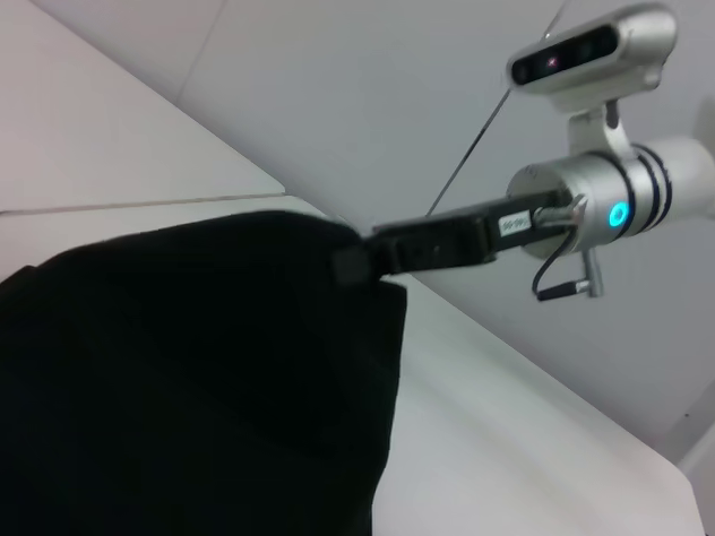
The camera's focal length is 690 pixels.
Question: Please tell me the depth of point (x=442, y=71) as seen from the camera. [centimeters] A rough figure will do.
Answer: 82 cm

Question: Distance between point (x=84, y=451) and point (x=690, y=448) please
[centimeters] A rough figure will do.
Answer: 175 cm

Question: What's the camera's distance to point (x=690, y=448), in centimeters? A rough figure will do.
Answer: 173 cm

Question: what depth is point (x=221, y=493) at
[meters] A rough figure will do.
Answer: 0.32 m

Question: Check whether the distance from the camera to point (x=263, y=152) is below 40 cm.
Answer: No

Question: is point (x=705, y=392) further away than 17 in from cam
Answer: Yes

